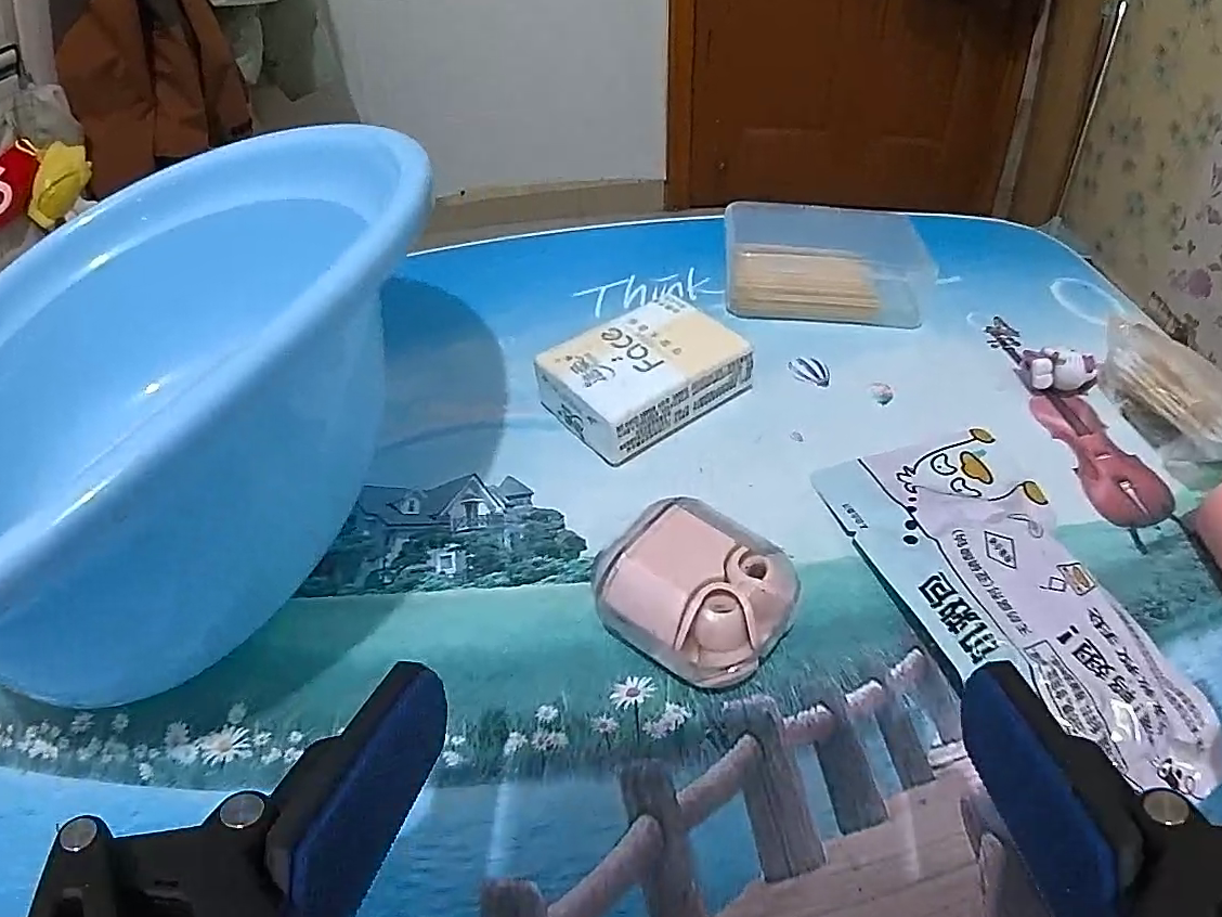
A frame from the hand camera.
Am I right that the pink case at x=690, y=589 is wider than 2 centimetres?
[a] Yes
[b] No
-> [a] Yes
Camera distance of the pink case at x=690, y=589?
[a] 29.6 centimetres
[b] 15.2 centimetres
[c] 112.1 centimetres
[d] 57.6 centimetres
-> [b] 15.2 centimetres
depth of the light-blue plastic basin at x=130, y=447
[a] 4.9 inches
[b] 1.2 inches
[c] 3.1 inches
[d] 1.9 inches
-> [c] 3.1 inches
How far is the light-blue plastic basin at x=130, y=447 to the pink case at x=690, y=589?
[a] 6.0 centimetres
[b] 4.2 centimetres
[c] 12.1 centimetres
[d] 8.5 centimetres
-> [c] 12.1 centimetres
